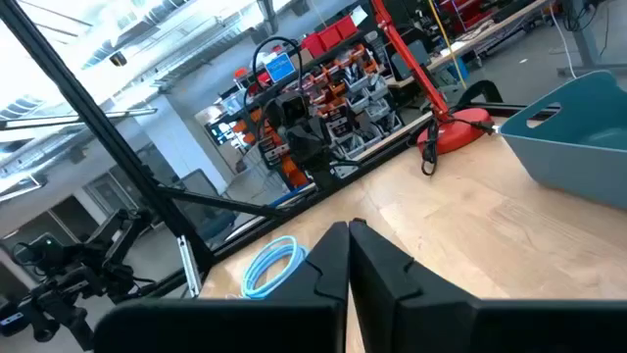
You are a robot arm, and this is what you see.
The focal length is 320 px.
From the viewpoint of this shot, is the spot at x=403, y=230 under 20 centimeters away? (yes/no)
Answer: no
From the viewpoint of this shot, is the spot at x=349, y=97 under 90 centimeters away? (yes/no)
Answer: no
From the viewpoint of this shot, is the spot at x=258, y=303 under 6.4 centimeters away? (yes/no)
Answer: yes
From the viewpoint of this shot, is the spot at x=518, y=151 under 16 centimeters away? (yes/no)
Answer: no
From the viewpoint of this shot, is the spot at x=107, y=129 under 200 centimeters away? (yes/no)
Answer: yes
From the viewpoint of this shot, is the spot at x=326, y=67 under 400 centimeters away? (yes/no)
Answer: yes
